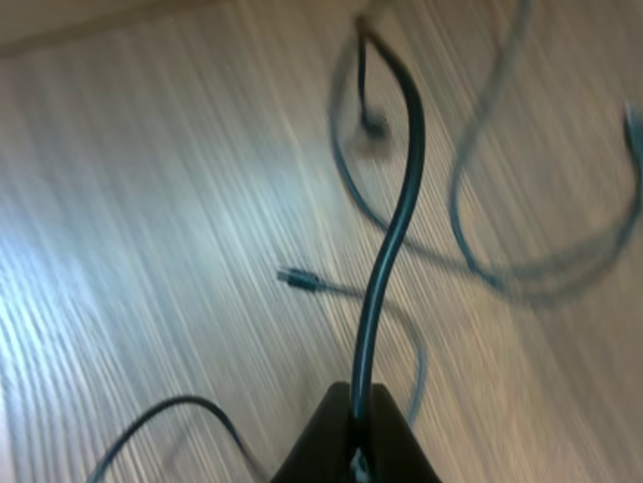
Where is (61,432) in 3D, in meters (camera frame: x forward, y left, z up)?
(0.263, 0.136, -0.100)

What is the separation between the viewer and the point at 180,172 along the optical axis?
0.920ft

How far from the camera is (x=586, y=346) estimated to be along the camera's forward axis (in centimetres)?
27.7

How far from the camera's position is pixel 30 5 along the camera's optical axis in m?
0.278

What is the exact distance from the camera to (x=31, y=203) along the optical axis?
27.6 cm

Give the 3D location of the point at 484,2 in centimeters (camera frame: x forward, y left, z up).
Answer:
(30.1, -10.6, 15.6)

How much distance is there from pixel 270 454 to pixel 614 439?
0.666ft

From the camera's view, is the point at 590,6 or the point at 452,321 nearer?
the point at 452,321

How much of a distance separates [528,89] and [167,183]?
0.229m

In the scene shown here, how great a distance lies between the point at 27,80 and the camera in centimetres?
28.3

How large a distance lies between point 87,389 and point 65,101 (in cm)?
16.0

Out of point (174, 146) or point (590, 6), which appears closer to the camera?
point (174, 146)

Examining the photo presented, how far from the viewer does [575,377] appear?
27.5 centimetres

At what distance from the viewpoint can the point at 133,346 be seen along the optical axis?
10.58 inches

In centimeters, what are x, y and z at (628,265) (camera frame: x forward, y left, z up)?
(28.4, -19.4, -1.5)

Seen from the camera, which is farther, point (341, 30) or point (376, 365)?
point (341, 30)

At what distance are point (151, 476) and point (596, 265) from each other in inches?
11.17

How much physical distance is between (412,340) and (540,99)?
173 mm

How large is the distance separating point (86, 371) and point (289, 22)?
23.1cm

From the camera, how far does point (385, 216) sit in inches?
11.08

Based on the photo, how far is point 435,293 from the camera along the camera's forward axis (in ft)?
0.911
